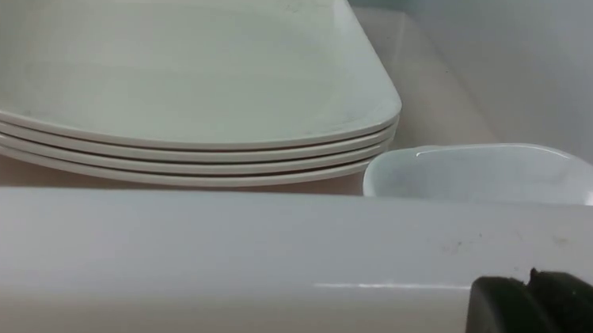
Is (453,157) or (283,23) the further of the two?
(283,23)

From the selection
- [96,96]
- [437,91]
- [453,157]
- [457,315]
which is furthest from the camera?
[437,91]

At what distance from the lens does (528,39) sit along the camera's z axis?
0.438 metres

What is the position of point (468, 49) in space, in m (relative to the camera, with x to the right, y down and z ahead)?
(0.121, -0.083, 0.511)

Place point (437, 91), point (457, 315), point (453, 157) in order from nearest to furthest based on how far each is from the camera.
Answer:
point (457, 315)
point (453, 157)
point (437, 91)

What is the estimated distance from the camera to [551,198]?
1.044 ft

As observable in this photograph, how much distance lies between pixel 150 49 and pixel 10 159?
13.3cm

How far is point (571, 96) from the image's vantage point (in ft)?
1.290

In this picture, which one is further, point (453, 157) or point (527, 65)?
point (527, 65)

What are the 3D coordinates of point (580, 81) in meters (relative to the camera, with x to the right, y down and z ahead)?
(0.150, -0.045, 0.387)

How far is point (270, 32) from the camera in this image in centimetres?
50.3

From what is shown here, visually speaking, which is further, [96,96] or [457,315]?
[96,96]

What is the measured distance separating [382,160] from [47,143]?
15.7 cm

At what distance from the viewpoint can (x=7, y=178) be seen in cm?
35.7

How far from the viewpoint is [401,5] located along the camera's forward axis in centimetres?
61.2

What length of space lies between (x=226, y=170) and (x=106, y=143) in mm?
58

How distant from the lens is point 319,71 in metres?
0.463

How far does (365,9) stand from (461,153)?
1.029ft

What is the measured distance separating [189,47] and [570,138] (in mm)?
239

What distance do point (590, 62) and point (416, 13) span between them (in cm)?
23.1

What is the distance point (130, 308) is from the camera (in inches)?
5.36

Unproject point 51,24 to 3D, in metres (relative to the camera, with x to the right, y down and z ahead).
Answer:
(-0.161, -0.093, 0.459)

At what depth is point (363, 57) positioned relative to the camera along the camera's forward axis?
45.8cm
